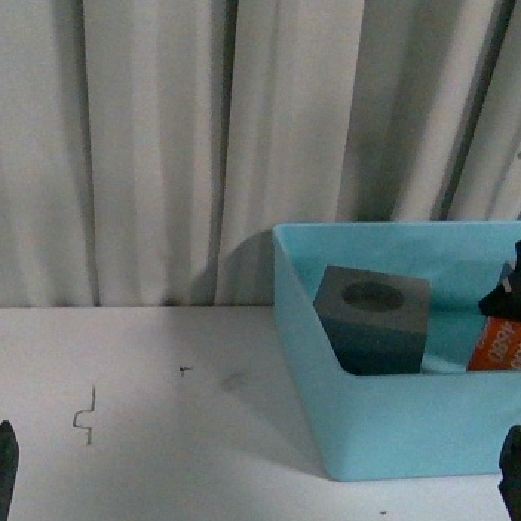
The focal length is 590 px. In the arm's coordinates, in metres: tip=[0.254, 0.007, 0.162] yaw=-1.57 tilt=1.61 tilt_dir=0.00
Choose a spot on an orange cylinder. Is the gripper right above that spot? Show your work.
Orange cylinder: pixel (517, 343)
Going straight down, the gripper lands: below the picture
Gap right in the picture ≈ 0.228 m
Gap up in the picture ≈ 0.275 m
Picture right, in the arm's axes = (cos(yaw), sin(yaw)) = (cos(-1.57), sin(-1.57)) = (0.001, -1.000)
Picture up, in the arm's axes = (-sin(yaw), cos(yaw)) = (1.000, 0.001)
Move = gap right * picture right + gap up * picture up = 0.228 * (0.001, -1.000) + 0.275 * (1.000, 0.001) = (0.275, -0.228) m
Target = tip + move = (0.254, 0.007) + (0.275, -0.228) = (0.529, -0.221) m
Length of the move = sqrt(0.275^2 + (-0.228)^2) = 0.357 m
Lined up (within 0.02 m)? 0.357 >= 0.02, so no
